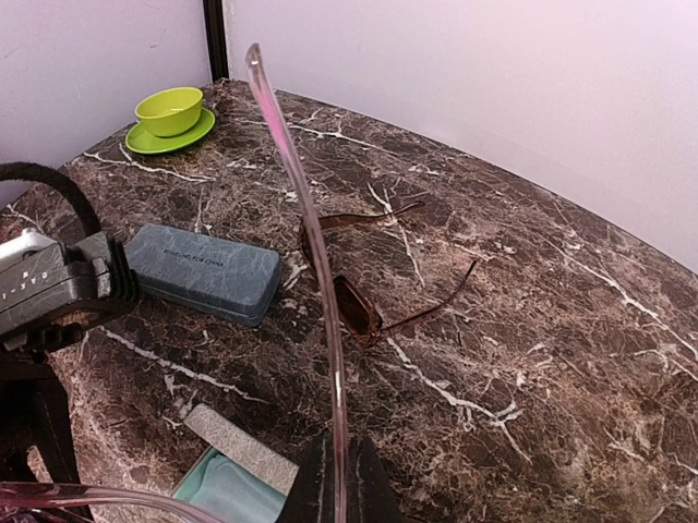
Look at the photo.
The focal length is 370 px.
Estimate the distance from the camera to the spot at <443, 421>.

0.273m

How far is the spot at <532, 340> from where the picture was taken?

0.325m

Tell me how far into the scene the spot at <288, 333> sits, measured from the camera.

0.323m

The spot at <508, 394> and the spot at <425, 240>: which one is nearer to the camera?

The spot at <508, 394>

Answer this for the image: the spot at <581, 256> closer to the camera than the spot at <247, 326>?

Nope

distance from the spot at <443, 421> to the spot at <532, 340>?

0.128m

